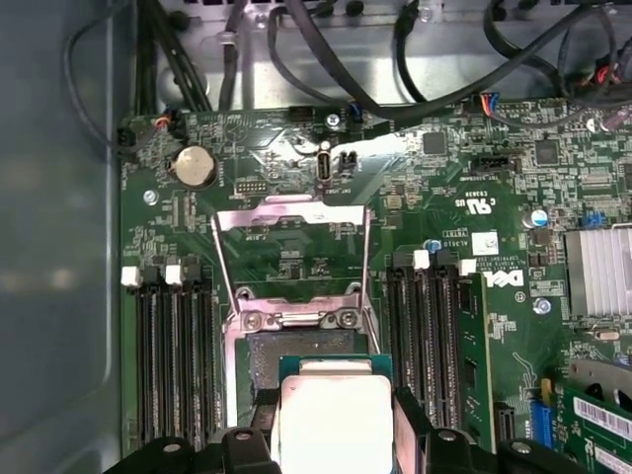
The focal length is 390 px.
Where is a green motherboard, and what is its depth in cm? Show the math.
Pixel: (452, 185)
Edge pixels: (144, 279), (566, 275)
Size in pixels = √((566 - 144)² + (279 - 275)²) = 422 px
Actual size ≈ 20.6 cm
Distance = focal length × actual size / size in pixels = 390 × 20.6 / 422 = 19.0 cm
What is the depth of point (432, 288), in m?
0.190
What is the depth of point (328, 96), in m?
0.215
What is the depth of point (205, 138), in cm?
20.3
